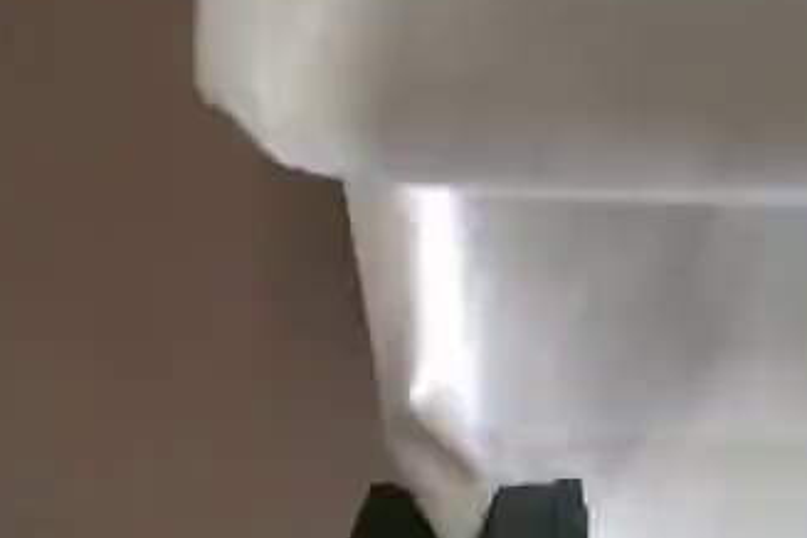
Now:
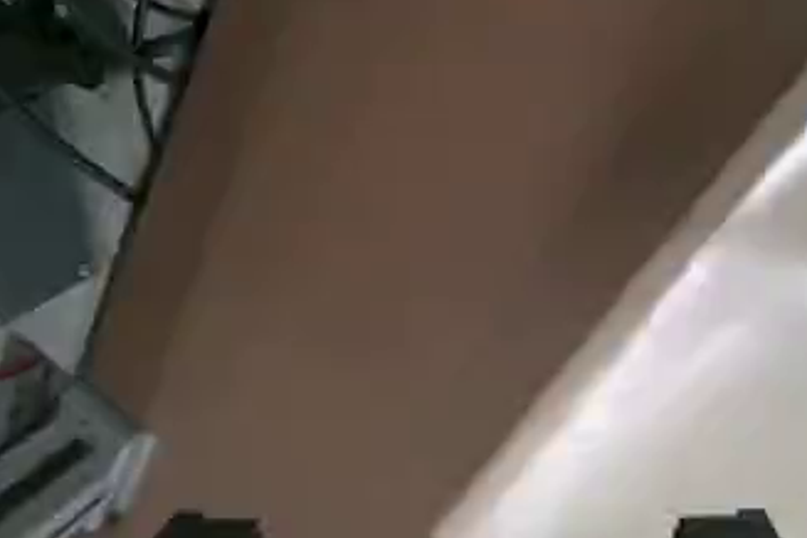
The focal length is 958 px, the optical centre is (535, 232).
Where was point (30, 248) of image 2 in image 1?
out of view
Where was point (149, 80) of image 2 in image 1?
out of view
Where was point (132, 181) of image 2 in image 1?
out of view
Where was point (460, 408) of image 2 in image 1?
out of view
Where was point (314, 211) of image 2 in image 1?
out of view
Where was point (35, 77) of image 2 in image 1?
out of view
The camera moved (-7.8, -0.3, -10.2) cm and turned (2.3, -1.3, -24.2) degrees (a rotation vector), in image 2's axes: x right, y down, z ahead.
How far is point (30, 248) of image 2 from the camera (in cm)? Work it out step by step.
In image 1: out of view, so can't triangulate
Depth by eye ~ 36.9 cm
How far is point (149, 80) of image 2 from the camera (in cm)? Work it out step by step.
In image 1: out of view, so can't triangulate
Depth by eye ~ 33.9 cm
